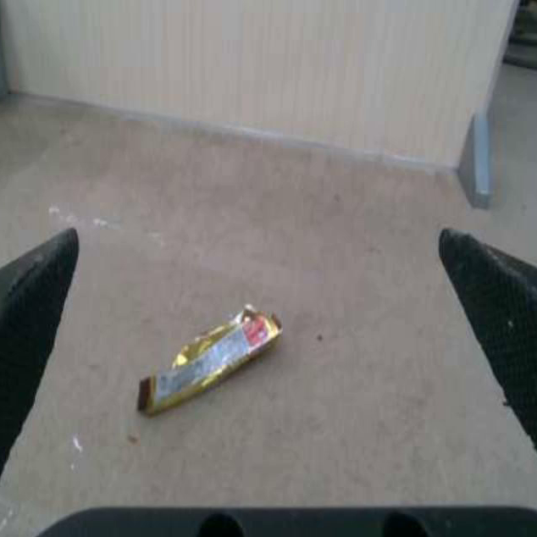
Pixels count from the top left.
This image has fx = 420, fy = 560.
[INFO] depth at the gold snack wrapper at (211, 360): 497 millimetres.
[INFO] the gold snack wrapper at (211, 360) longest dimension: 192 millimetres.
